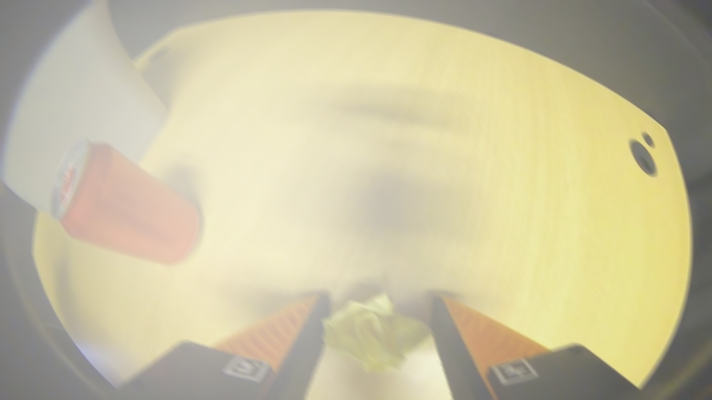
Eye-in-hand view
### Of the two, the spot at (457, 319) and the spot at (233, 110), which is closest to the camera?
Going with the spot at (457, 319).

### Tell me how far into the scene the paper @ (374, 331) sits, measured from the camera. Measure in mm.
116 millimeters.

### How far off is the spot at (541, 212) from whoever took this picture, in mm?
The spot at (541, 212) sits about 161 millimeters away.

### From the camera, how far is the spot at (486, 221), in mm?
The camera is 163 millimeters from the spot at (486, 221).

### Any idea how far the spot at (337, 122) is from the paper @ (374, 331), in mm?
It comes to 176 millimeters.

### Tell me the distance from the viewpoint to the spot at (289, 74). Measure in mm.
Roughly 235 millimeters.

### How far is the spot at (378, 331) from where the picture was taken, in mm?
Roughly 116 millimeters.

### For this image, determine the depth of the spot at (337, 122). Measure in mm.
Close to 204 millimeters.

